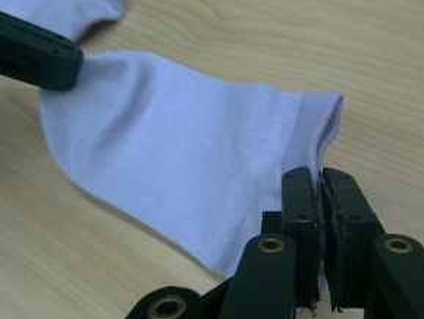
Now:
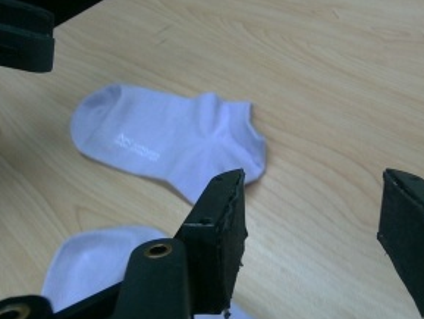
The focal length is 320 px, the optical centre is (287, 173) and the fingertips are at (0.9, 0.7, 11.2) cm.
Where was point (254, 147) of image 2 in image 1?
out of view
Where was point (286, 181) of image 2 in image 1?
[142, 20]
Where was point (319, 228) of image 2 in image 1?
[163, 47]
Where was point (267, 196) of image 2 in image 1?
[126, 32]
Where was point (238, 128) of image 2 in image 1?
out of view
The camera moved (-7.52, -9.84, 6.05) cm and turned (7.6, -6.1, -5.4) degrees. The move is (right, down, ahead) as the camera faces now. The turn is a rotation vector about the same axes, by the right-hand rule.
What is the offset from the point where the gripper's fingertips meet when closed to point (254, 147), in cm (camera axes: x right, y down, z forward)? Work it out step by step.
Same point in image 1: out of view, so can't triangulate
Depth by eye ≈ 21.8 cm
Right of the camera = (x - centre x) · depth / focal length = (254 - 287) · 21.8 / 320 = -2.2 cm
Down from the camera = (y - centre y) · depth / focal length = (147 - 173) · 21.8 / 320 = -1.8 cm
Offset = (right, down, depth) - fingertips = (-2.2, -1.8, 21.8) - (0.9, 0.7, 11.2) = (-3.1, -2.5, 10.6) cm
If I closed now, would that point be between the fingertips? no
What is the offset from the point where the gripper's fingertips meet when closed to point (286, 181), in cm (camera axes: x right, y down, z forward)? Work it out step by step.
Same point in image 1: (142, 20)
Lens distortion: small
Corrected for the turn = (142, 20) rotated by (-7.6, 6.1, 5.4) degrees = (199, 64)
Parallax in y = 64 - 181 = -117 px
Pixels from centre = 64 - 173 = -109 px
Depth = (focal length · move down - pixels from centre · move ahead) / parallax = (320 · (-9.84) - (-109) · 6.05) / (-117) = (-3148.8 - (-659.45)) / (-117) = -2489.35 / (-117) = 21.3 cm
Right of the camera = (x - centre x) · depth / focal length = (286 - 287) · 21.3 / 320 = -0.1 cm
Down from the camera = (y - centre y) · depth / focal length = (181 - 173) · 21.3 / 320 = 0.5 cm
Offset = (right, down, depth) - fingertips = (-0.1, 0.5, 21.3) - (0.9, 0.7, 11.2) = (-1.0, -0.2, 10.1) cm
If I closed now, would that point be between the fingertips? no
